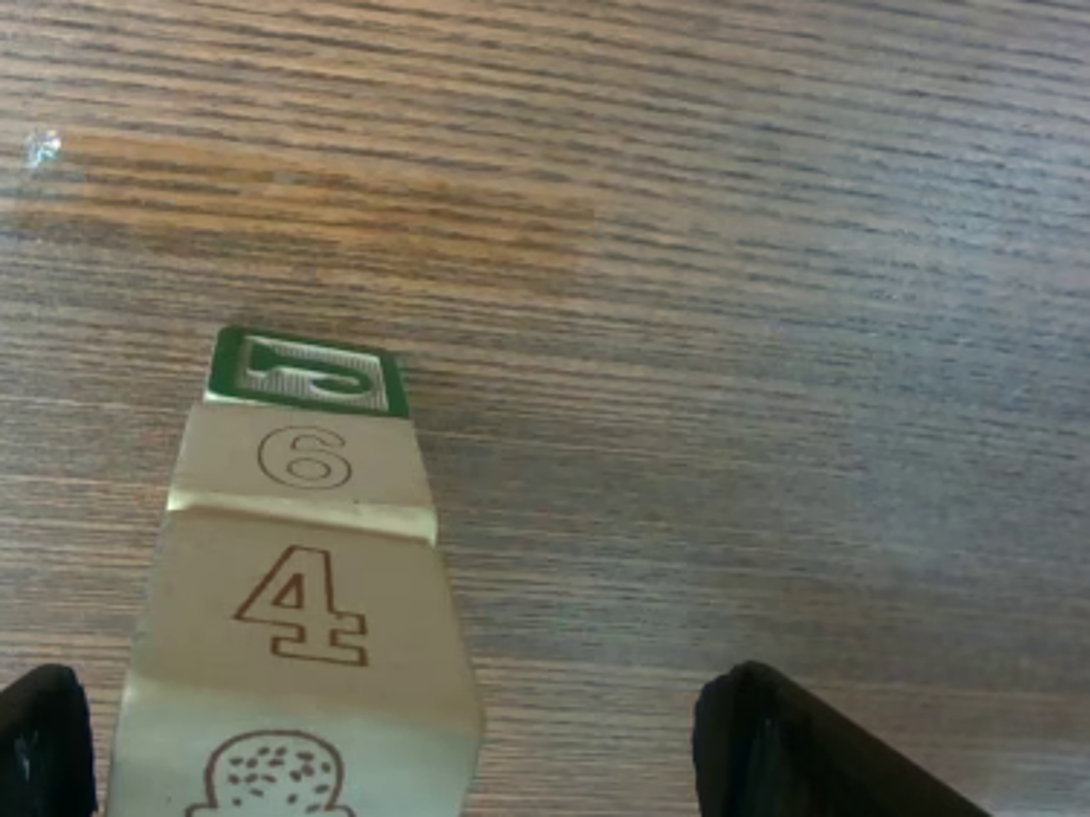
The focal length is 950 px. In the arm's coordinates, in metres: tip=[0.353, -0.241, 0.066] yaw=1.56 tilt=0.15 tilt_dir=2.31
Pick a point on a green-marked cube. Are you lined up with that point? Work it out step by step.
Green-marked cube: at (276, 369)
Spot straight below the gripper: (403, 715)
Error right in the image ≈ -0.013 m
Error up in the image ≈ 0.016 m
Image right, in the arm's axes = (cos(yaw), sin(yaw)) = (cos(1.56), sin(1.56)) = (0.011, 1.000)
Image up, in the arm's axes = (-sin(yaw), cos(yaw)) = (-1.000, 0.011)
Move = error right × image right + error up × image up = -0.013 × (0.011, 1.000) + 0.016 × (-1.000, 0.011) = (-0.016, -0.013) m
Goal = tip + move = (0.353, -0.241) + (-0.016, -0.013) = (0.337, -0.254) m
Length of the move = √((-0.016)² + (-0.013)²) = 0.021 m
Lined up (within 0.02 m)? 0.021 ≥ 0.02, so no
